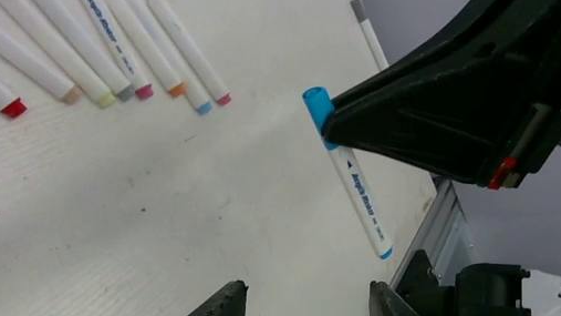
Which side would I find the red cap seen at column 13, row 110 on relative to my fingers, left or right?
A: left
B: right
A
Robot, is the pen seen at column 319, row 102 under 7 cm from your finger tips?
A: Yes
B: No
B
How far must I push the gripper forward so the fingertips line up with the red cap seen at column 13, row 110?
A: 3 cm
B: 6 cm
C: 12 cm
C
